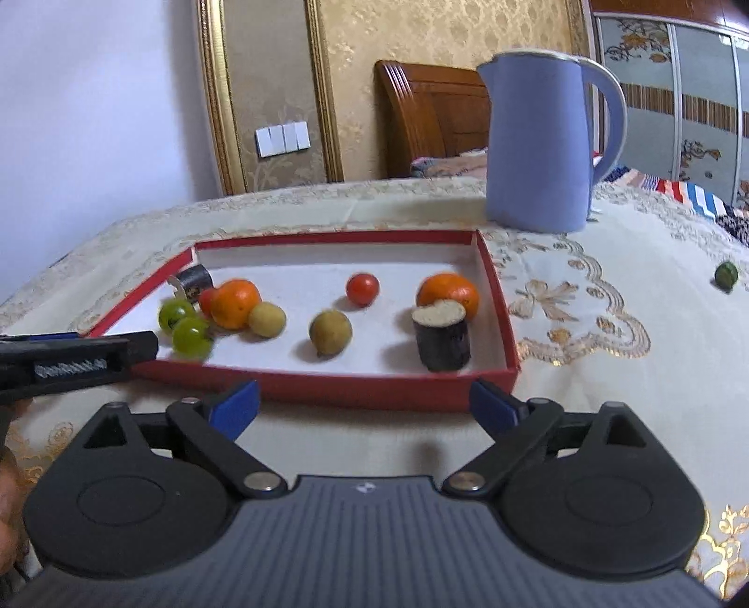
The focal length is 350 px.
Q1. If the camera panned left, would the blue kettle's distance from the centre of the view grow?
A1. Yes

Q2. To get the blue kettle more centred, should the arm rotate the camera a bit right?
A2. Yes

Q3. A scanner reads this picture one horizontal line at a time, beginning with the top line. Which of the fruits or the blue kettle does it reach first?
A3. The blue kettle

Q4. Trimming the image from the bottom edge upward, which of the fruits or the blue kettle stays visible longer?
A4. The blue kettle

